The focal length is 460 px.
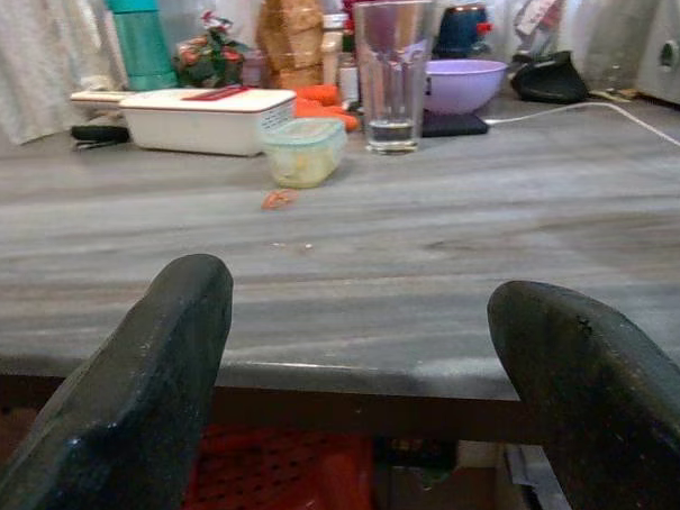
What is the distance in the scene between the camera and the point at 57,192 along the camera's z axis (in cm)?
43.8

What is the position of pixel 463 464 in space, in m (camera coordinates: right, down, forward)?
(0.247, 0.420, 0.913)

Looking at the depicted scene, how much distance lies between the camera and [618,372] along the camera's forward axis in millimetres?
64

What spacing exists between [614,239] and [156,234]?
318 mm

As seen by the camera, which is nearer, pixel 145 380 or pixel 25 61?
pixel 145 380

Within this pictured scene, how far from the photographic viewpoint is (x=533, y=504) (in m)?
0.630

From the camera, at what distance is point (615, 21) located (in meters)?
0.677

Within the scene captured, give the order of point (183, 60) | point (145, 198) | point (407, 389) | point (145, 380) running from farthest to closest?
point (183, 60) > point (145, 198) > point (407, 389) > point (145, 380)

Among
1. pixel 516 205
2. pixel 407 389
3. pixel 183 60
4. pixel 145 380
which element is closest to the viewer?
pixel 145 380

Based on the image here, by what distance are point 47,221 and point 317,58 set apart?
468 millimetres

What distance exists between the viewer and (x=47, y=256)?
32.0 cm

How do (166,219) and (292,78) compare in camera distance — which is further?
(292,78)

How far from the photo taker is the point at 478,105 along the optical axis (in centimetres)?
60.9

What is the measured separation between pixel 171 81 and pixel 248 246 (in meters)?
0.478

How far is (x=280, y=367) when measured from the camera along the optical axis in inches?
8.49

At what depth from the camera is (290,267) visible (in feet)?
0.942

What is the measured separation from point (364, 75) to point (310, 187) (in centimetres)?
14.5

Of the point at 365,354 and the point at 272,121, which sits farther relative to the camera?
the point at 272,121

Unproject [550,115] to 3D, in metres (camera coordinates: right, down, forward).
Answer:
(0.276, -0.184, 0.603)

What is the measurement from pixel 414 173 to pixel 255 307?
0.771 ft

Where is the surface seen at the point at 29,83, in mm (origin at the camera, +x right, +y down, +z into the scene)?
(-537, -297, 787)

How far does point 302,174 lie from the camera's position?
0.401 meters

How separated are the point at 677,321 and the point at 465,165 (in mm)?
256
